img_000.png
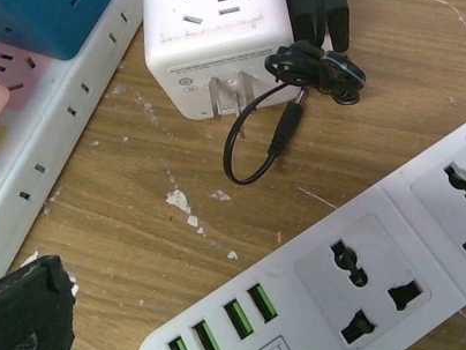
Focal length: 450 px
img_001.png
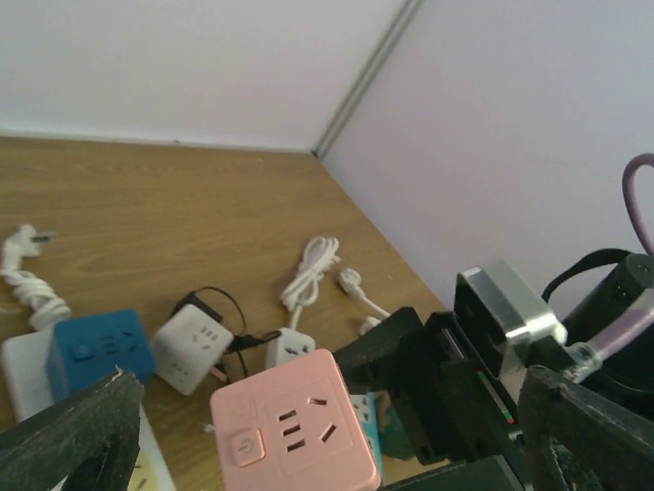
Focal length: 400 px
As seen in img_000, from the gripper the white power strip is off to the right.
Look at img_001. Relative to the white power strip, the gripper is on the right.
